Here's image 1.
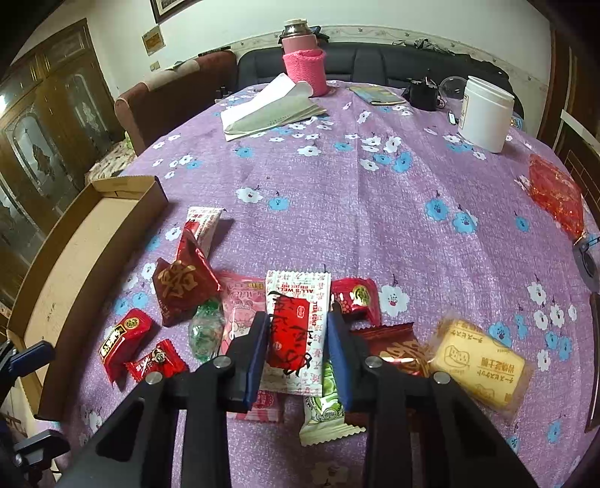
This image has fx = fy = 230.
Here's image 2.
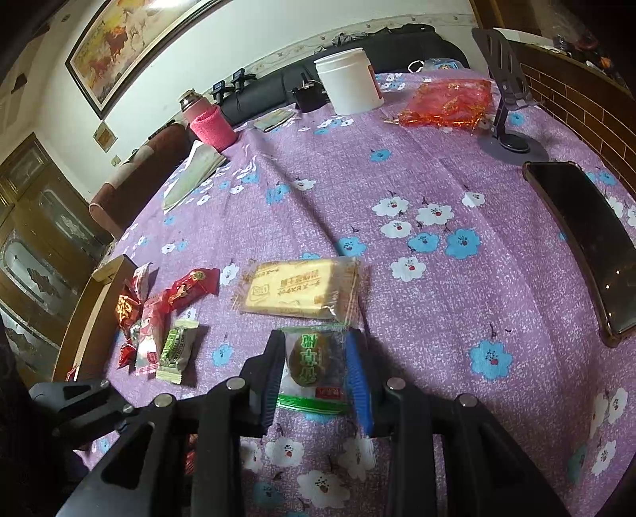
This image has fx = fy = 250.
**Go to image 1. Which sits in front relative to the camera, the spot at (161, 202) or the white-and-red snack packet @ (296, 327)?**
The white-and-red snack packet @ (296, 327).

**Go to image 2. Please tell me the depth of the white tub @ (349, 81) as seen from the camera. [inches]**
Roughly 10.7 inches from the viewpoint.

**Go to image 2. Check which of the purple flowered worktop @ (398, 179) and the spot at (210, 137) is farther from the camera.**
Probably the spot at (210, 137).

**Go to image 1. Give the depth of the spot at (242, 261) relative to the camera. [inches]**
It's roughly 6.9 inches from the lens.

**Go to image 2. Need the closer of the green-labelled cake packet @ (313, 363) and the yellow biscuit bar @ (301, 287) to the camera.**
The green-labelled cake packet is closer.

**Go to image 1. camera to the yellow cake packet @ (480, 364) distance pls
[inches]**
That's 3.7 inches.

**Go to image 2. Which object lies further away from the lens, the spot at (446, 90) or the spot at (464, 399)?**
That's the spot at (446, 90).

